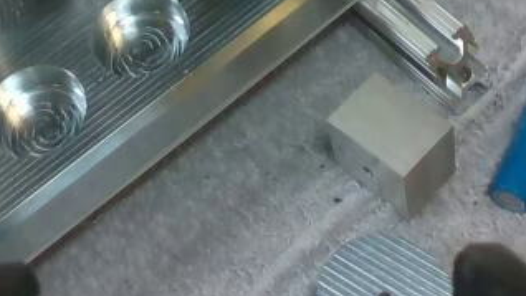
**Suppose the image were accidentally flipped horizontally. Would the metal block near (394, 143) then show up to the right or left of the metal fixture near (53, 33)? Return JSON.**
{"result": "left"}

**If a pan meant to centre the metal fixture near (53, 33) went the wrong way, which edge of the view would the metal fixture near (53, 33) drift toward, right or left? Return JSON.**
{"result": "left"}

